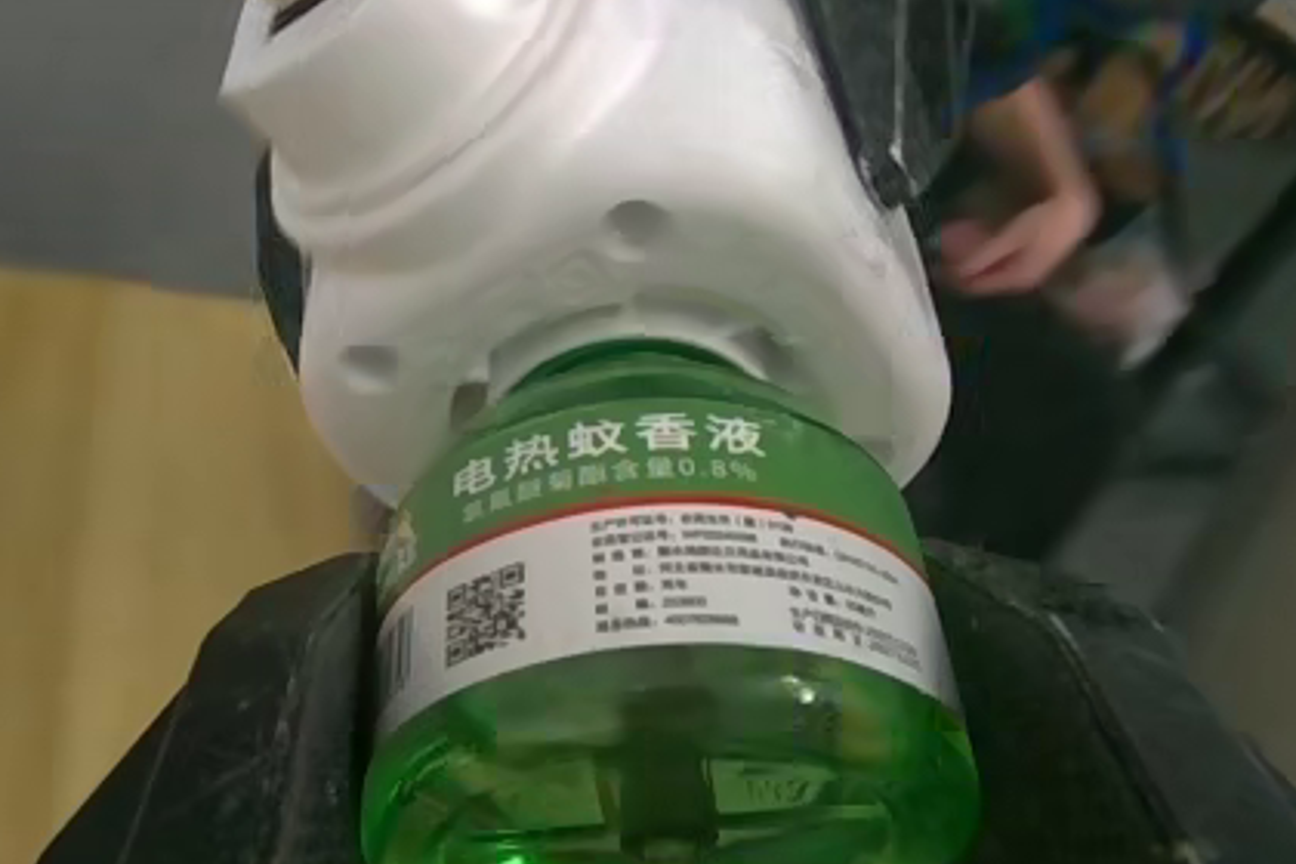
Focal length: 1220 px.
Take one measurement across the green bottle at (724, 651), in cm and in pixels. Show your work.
Real size ≈ 3.7 cm
Edges: (374, 651), (945, 651)
Apparent size = 945 − 374 = 571 px
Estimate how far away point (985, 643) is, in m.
0.079
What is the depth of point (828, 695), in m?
0.071
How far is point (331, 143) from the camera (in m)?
0.091
